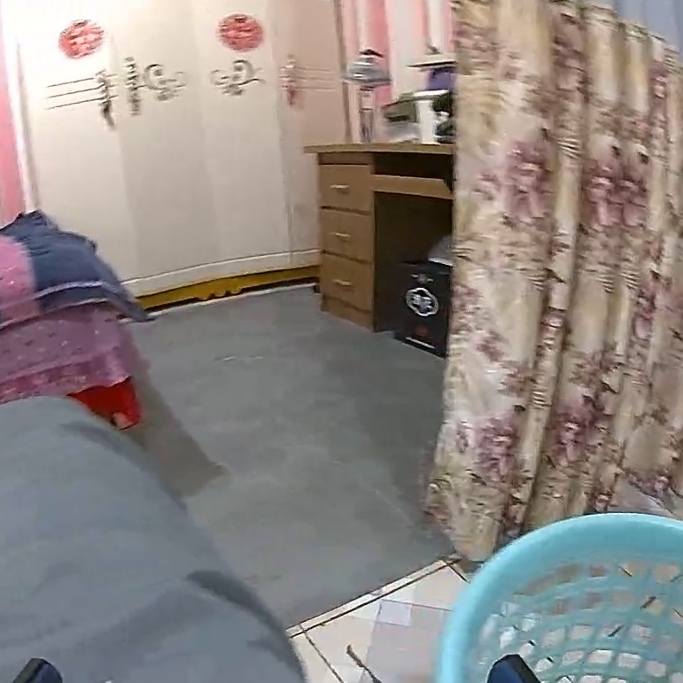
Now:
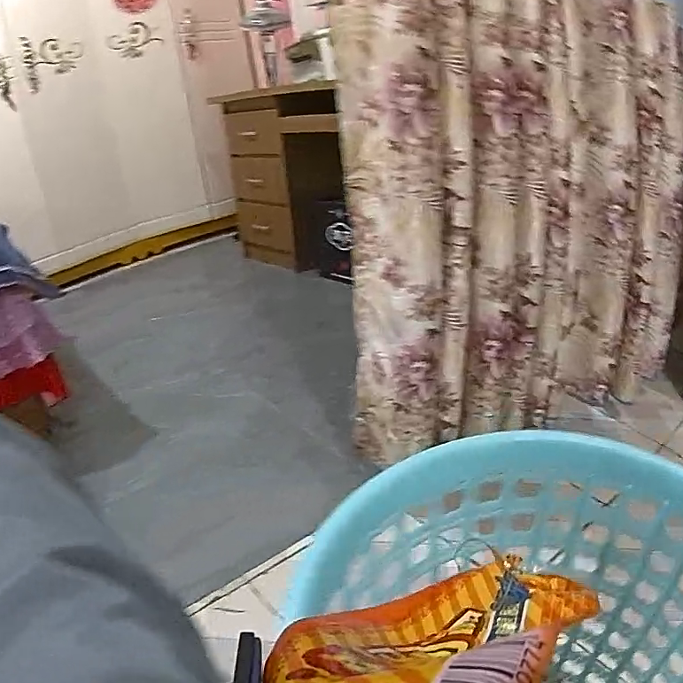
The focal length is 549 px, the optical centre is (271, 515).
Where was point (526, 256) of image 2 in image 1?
[612, 344]
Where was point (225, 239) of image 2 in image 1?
[303, 289]
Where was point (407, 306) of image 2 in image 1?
[499, 381]
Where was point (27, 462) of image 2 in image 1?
[147, 480]
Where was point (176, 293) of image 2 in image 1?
[252, 336]
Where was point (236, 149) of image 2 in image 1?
[326, 200]
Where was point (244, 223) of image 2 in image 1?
[326, 276]
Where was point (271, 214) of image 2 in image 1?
[354, 271]
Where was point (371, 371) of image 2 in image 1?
[454, 440]
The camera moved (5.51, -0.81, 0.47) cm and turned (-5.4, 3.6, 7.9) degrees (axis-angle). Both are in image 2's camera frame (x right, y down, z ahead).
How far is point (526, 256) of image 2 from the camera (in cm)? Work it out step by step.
Match in image 1: (612, 344)
Lens distortion: too large to triangulate
Depth ≈ 70.8 cm
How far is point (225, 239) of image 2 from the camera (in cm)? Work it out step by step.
Match in image 1: (303, 289)
Lens distortion: too large to triangulate
Depth ≈ 243.6 cm
